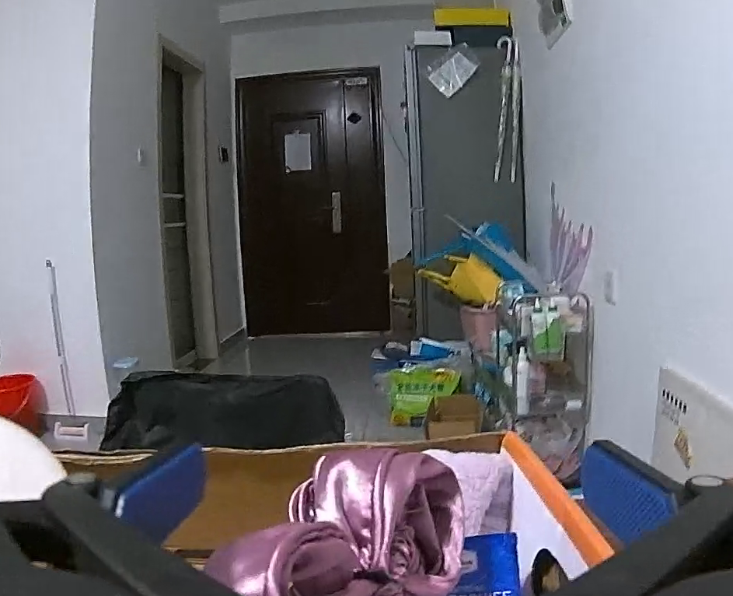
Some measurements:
Prompt: Compute the depth of the point at [463, 369] in camera coordinates.
A) 389.6 cm B) 602.6 cm C) 162.8 cm D) 251.8 cm
Response: D

Prompt: Checking: how far is the point at [194, 418] from my camera right now?
A) 23.0 cm B) 50.1 cm C) 108.7 cm D) 10.6 cm
Response: C

Prompt: Can you tell how far the point at [529, 582] is from the camera?
A) 73.2 cm B) 40.7 cm C) 22.6 cm
Response: C

Prompt: Which is nearer to the camera, would you say: the point at [139, 103] or the point at [172, 412]?
A) the point at [172, 412] B) the point at [139, 103]
Response: A

Prompt: Which is farther from the spot the photo was taken from, the point at [341, 584] or the point at [4, 324]?
A) the point at [4, 324] B) the point at [341, 584]
Response: A

